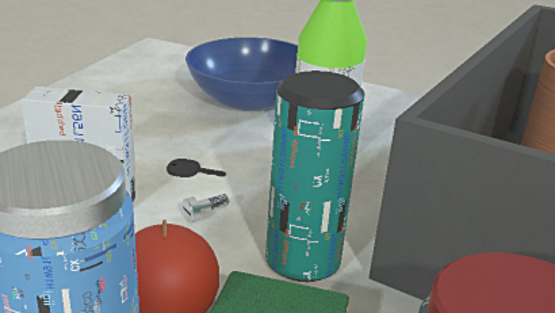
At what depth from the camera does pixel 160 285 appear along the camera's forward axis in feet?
1.281

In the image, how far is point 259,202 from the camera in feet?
1.858

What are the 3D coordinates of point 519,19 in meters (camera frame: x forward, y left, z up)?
(0.620, -0.198, 0.112)

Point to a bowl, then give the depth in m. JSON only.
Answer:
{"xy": [242, 67], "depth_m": 0.785}

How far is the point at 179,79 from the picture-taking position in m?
0.791

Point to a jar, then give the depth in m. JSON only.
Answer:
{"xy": [61, 287], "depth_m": 0.288}

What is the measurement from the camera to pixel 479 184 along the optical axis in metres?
0.419

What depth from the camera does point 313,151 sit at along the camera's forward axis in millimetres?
427

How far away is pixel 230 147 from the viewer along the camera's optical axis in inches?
25.61

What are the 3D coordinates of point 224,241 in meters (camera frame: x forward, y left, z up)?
(0.514, 0.040, -0.063)

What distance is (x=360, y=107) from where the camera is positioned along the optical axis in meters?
0.430

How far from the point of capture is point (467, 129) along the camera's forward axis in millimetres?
558
